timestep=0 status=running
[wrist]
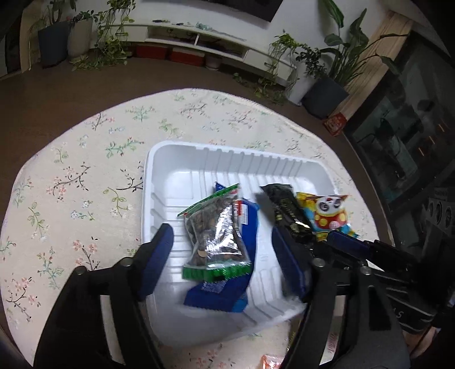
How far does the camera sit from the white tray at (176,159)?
20.0 centimeters
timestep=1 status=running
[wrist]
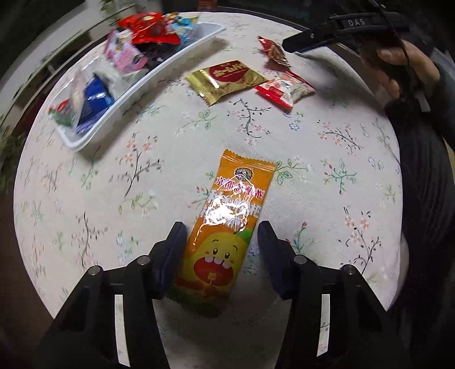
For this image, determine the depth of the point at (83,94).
14.3 centimeters
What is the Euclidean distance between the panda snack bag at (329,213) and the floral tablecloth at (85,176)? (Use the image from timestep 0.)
29.5 centimeters
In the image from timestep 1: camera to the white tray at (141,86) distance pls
15.7 centimeters
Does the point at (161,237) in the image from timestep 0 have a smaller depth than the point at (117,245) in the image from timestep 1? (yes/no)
yes
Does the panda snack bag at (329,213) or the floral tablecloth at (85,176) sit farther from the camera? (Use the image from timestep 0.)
the panda snack bag
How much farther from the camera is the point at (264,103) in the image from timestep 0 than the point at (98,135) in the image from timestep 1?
131.5 centimeters
